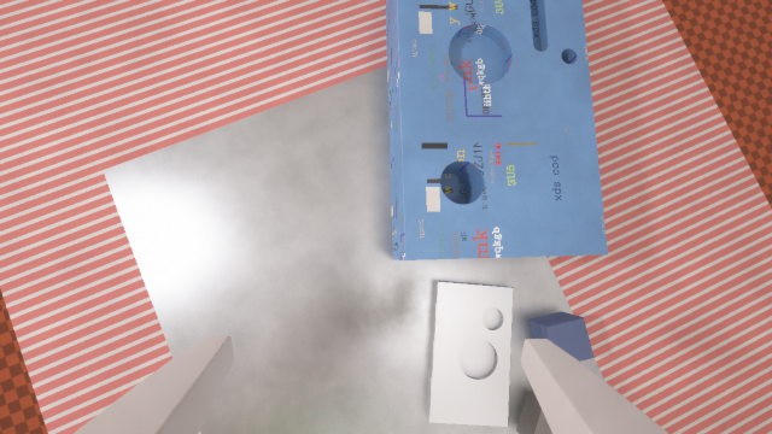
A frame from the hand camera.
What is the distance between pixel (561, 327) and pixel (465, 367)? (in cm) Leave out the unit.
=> 8
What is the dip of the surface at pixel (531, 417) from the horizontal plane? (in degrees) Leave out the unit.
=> 90
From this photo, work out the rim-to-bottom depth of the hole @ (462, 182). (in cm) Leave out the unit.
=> 3
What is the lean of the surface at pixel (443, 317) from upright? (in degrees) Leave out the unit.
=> 90
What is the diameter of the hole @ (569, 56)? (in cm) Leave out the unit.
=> 1
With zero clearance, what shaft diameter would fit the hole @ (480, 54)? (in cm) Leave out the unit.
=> 4
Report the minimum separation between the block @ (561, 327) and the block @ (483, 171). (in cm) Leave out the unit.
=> 5
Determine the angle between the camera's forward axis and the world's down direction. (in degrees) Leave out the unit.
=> 8
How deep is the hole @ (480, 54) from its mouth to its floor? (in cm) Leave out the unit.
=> 1
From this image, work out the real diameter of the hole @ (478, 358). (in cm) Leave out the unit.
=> 3
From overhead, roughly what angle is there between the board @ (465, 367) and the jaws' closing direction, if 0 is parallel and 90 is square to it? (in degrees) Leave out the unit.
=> 86
